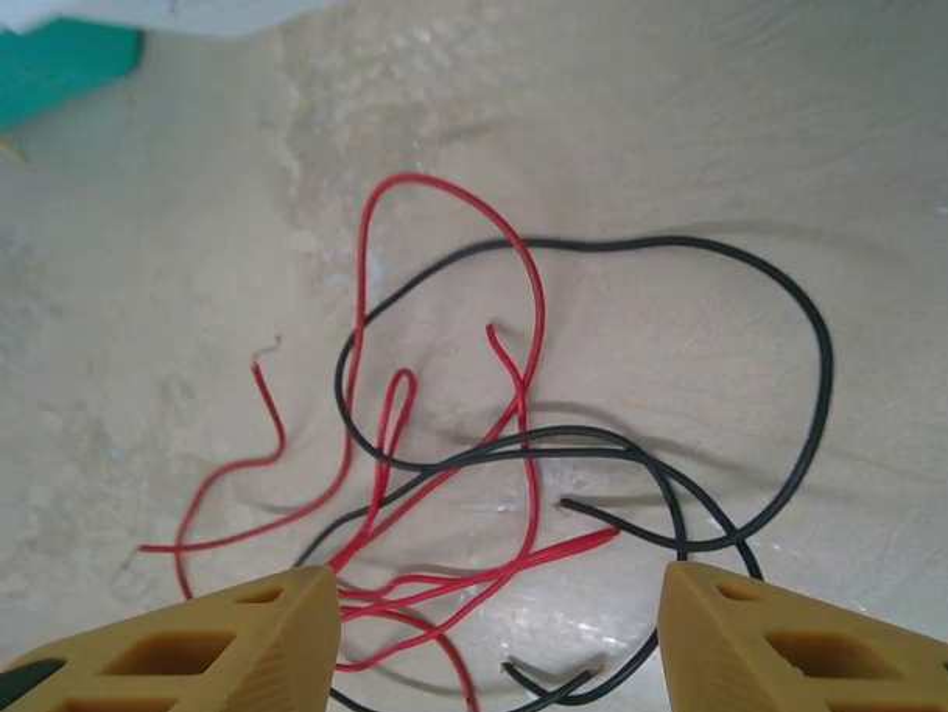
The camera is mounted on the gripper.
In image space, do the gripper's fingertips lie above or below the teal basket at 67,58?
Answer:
Below
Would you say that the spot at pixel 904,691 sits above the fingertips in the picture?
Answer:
No
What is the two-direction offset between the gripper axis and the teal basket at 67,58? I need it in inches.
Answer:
Left: 8.3 inches; up: 2.9 inches
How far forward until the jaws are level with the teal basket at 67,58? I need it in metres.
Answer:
0.260 metres
